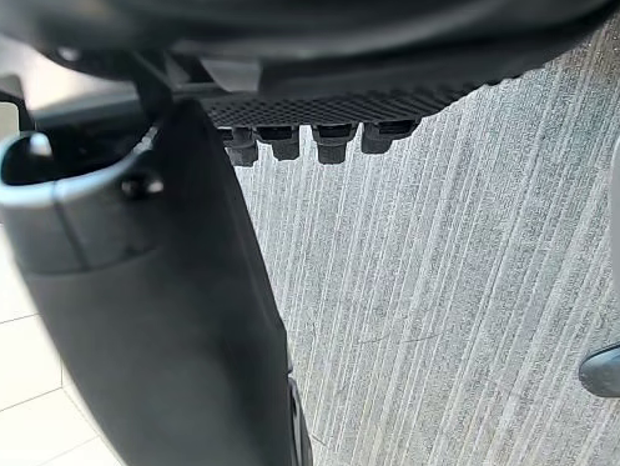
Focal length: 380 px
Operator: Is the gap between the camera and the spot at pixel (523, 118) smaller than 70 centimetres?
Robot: yes
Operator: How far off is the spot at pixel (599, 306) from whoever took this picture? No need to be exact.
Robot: 51 centimetres
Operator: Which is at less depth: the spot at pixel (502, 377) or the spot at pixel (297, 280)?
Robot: the spot at pixel (502, 377)
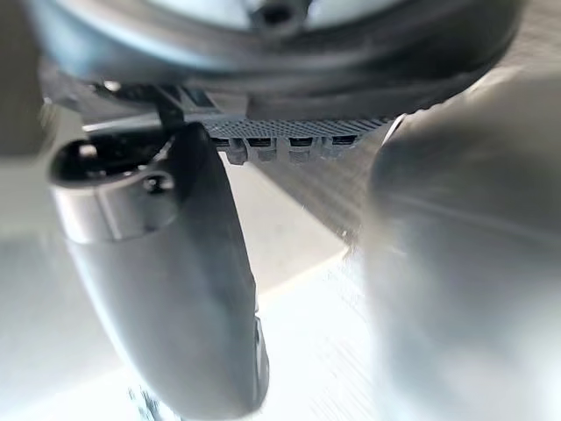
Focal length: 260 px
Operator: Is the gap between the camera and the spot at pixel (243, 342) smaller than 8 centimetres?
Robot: yes
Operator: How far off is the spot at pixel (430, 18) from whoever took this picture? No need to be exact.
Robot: 5 centimetres
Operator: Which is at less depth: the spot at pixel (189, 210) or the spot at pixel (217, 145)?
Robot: the spot at pixel (189, 210)
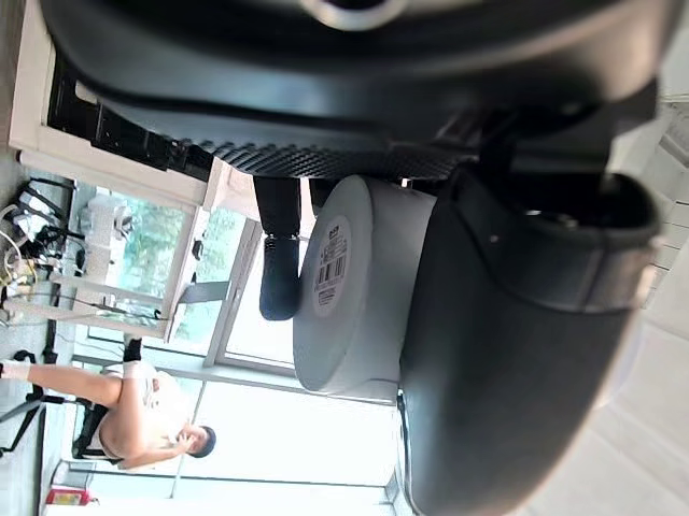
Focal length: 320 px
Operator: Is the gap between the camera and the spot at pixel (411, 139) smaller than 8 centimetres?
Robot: yes
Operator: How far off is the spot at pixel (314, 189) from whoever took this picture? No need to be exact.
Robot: 13 centimetres
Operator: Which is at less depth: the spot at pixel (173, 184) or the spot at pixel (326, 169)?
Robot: the spot at pixel (326, 169)
